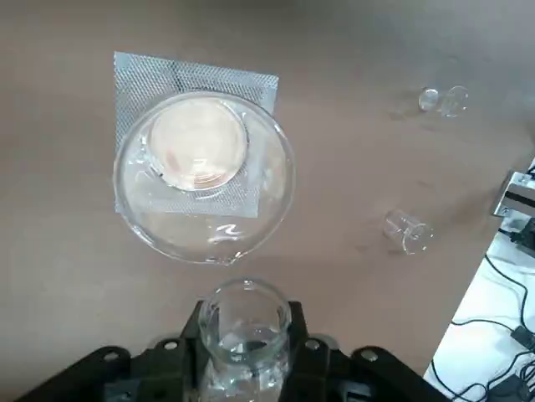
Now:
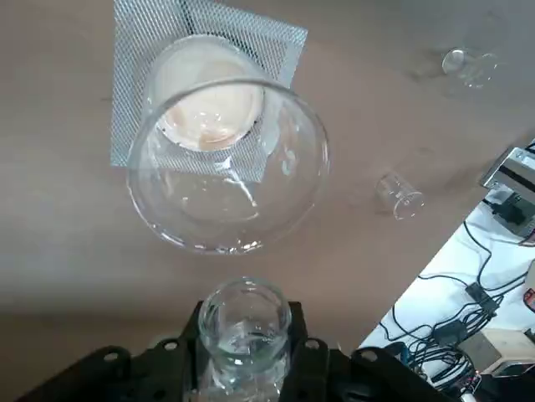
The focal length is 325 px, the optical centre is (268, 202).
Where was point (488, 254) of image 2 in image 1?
[524, 290]
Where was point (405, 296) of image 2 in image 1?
[443, 347]
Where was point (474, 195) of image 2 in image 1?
[487, 225]
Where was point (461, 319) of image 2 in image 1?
[517, 374]
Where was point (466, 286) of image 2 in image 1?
[511, 330]
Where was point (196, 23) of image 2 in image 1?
[185, 82]
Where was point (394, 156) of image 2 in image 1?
[393, 192]
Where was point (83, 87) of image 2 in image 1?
[97, 157]
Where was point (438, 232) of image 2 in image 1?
[460, 269]
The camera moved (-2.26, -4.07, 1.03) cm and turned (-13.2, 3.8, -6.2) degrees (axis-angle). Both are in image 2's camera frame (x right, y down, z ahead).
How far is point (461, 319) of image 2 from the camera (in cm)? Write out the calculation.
Match in image 1: (517, 374)
Lens distortion: small
Without the rotation = (517, 374) rotated by (13.2, -3.8, 6.2) degrees = (451, 303)
Disparity in y = 303 − 319 = -16 px
Pixels from centre = 303 − 202 = 101 px
Depth = (focal length × move down − pixels from centre × move ahead) / disparity = (325 × (-4.07) − 101 × 1.03) / (-16) = (-1322.75 − 104.03) / (-16) = -1426.78 / (-16) = 89.2 cm
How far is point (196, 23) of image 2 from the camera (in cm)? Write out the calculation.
Match in image 1: (185, 82)
Lens distortion: small
Without the rotation = (185, 82) rotated by (13.2, -3.8, 6.2) degrees = (169, -28)
Disparity in y = -28 − 23 = -51 px
Pixels from centre = -28 − 202 = -230 px
Depth = (focal length × move down − pixels from centre × move ahead) / disparity = (325 × (-4.07) − (-230) × 1.03) / (-51) = (-1322.75 − (-236.9)) / (-51) = -1085.85 / (-51) = 21.3 cm
